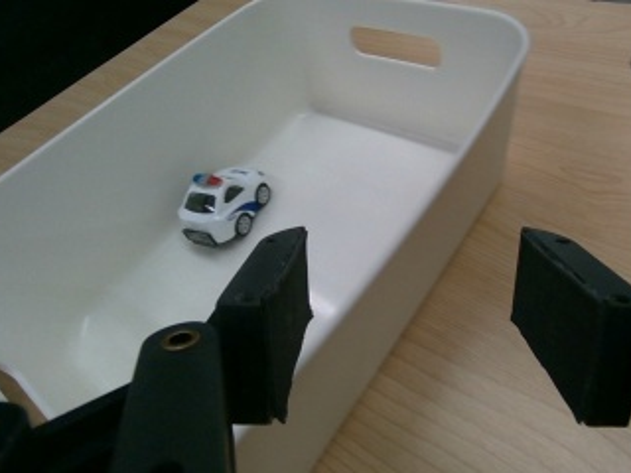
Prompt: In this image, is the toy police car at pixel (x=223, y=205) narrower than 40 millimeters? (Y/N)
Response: N.

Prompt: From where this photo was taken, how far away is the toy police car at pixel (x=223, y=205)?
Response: About 268 millimeters.

